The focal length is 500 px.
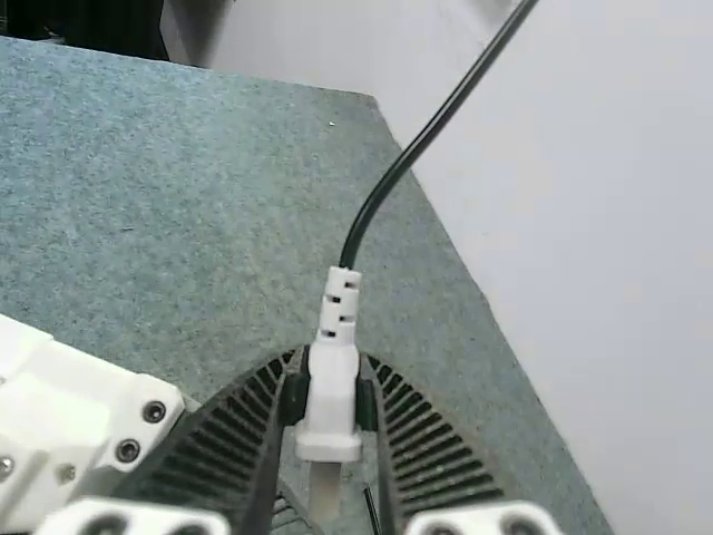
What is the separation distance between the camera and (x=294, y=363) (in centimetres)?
11.6

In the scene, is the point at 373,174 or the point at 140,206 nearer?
the point at 140,206

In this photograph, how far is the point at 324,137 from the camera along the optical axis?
67.6 cm

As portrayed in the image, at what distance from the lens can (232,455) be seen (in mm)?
84

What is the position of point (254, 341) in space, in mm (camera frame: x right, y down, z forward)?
(-102, 66, 451)

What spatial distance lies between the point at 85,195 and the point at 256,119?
0.791 feet

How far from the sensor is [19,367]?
12.5cm

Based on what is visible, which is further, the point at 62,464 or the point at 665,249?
the point at 665,249

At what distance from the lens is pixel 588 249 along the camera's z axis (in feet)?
1.710

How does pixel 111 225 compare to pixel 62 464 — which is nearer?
pixel 62 464

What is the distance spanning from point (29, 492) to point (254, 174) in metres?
0.495

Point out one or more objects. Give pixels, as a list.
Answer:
- white two-prong plug (335, 336)

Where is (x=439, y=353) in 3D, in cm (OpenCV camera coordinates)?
(7.8, 9.3, 54.3)

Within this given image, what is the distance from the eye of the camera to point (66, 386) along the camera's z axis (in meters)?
0.125

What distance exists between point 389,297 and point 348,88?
0.440 meters

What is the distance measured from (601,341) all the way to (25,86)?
2.083ft

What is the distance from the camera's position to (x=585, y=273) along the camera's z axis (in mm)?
525

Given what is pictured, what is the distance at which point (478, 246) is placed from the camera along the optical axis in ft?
2.086
